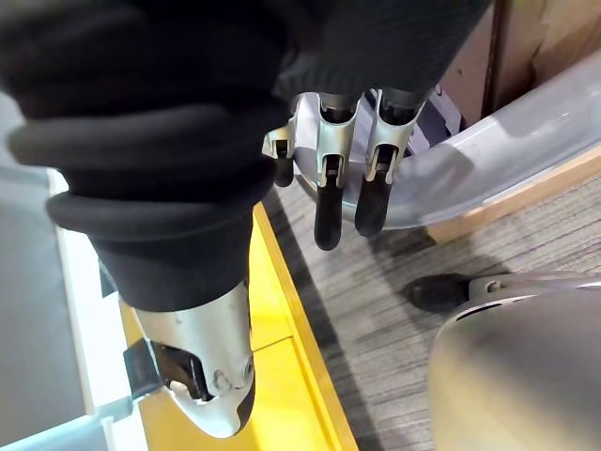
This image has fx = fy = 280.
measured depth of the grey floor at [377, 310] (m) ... 0.62
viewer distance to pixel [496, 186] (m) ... 0.12
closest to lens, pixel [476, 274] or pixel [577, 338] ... pixel [577, 338]
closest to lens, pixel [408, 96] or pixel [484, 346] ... pixel [408, 96]
